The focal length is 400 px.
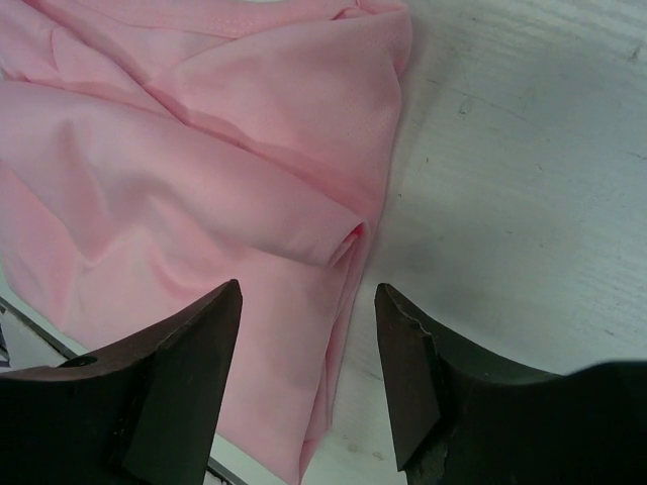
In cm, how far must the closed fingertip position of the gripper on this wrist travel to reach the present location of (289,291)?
4.3

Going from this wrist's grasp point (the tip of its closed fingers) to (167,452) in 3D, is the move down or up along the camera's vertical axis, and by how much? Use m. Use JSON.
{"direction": "down", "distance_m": 0.026}

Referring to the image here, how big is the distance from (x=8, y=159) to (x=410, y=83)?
0.204m

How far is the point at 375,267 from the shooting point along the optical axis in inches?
6.87

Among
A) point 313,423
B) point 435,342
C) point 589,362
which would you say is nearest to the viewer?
point 435,342

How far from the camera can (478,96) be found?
0.436 ft

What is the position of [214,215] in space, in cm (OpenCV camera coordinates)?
(-4.3, -1.3, 15.7)

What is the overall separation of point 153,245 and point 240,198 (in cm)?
9.6

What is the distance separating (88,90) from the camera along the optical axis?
0.195 meters

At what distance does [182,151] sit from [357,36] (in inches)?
3.22

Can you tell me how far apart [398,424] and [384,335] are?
3.1 cm

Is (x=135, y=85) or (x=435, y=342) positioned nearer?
(x=435, y=342)

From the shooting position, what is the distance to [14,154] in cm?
20.0

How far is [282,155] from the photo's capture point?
0.541 feet

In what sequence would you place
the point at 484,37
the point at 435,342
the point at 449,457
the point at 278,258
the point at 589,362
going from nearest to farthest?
the point at 449,457
the point at 435,342
the point at 484,37
the point at 589,362
the point at 278,258

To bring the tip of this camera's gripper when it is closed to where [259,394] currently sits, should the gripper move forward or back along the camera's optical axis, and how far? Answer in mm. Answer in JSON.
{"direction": "forward", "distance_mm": 61}

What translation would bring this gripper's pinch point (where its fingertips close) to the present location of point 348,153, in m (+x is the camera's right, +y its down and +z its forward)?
(0.016, -0.053, 0.002)

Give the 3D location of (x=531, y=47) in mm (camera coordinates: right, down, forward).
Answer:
(64, -62, 122)

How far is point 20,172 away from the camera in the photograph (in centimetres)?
20.5

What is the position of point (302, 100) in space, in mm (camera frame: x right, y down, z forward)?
(-8, -55, 146)

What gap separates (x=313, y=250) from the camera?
14.7 cm

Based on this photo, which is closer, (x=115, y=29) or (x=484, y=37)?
(x=484, y=37)

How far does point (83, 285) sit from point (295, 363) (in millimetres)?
163

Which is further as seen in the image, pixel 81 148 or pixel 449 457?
pixel 81 148

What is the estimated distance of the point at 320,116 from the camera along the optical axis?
145mm

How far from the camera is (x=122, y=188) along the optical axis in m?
0.192
